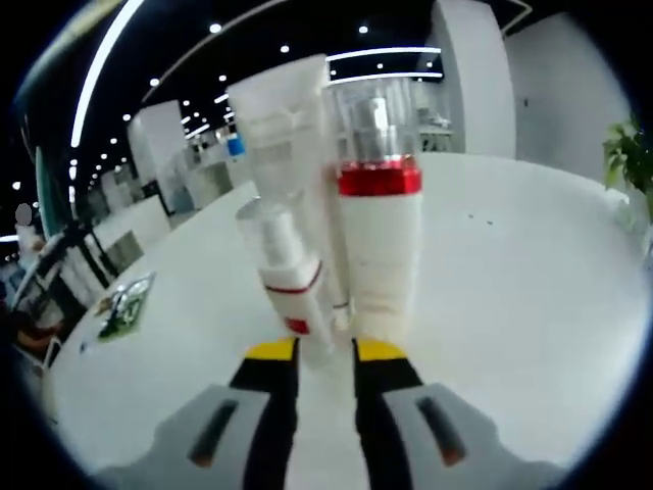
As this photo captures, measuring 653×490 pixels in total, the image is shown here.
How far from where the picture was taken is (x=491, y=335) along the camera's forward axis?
12.1 cm

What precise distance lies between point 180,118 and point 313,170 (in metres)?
5.19

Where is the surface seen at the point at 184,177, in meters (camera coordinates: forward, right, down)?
(3.114, -2.577, -1.204)

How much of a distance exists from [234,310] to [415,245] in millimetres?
187

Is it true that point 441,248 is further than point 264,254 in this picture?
Yes

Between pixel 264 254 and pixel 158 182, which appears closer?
pixel 264 254

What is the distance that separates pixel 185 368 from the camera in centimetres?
14.1

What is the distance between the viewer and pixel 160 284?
0.871 ft

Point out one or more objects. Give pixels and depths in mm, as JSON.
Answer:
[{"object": "tall white tube", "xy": [282, 152], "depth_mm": 94}, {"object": "small spray bottle", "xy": [288, 284], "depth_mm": 99}, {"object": "red-collared pump bottle", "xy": [380, 222], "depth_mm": 87}]

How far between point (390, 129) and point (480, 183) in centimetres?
45.3

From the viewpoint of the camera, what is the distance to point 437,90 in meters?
4.09

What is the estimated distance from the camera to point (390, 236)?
3.54 inches

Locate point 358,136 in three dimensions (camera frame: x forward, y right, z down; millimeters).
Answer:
(81, 13, -45)

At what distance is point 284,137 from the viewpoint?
3.57 inches

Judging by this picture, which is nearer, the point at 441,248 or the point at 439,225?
the point at 441,248

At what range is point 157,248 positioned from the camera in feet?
1.30

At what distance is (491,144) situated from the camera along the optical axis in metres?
1.66

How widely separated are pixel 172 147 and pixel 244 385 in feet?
16.08
